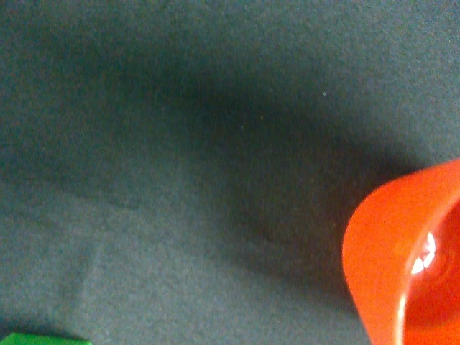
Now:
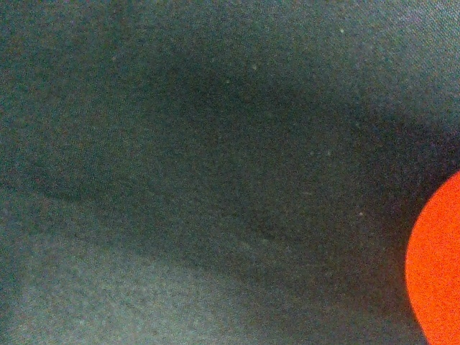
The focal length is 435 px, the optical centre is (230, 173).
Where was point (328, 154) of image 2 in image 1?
[311, 181]
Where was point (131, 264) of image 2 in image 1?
[170, 256]
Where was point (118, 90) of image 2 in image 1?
[164, 132]
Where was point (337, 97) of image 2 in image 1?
[319, 142]
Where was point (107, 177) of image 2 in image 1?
[155, 193]
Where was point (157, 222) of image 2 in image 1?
[189, 226]
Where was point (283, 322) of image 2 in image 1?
[277, 299]
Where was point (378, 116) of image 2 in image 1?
[347, 156]
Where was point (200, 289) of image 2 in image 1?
[219, 274]
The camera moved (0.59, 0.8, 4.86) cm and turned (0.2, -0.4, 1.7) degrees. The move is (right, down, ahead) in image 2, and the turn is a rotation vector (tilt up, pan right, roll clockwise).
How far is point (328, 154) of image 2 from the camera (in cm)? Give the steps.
Match in image 1: (311, 181)
Lens distortion: small
Corrected for the turn = (311, 181) rotated by (-0.2, 0.4, -1.7) degrees = (314, 180)
Shift in y = 180 - 154 = 26 px
Pixels from centre = 180 - 173 = 7 px
Depth = (focal length · move down - pixels from centre · move ahead) / shift = (435 · 0.8 - 7 · 4.86) / 26 = (348 - 34.02) / 26 = 313.98 / 26 = 12.1 cm
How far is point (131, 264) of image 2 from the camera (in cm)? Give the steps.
Match in image 1: (170, 256)
Lens distortion: small
Corrected for the turn = (170, 256) rotated by (-0.2, 0.4, -1.7) degrees = (176, 259)
Shift in x = 176 - 131 = 45 px
Pixels from centre = 176 - 230 = -54 px
Depth = (focal length · move right - pixels from centre · move ahead) / shift = (435 · 0.59 - (-54) · 4.86) / 45 = (256.65 - (-262.44)) / 45 = 519.09 / 45 = 11.5 cm
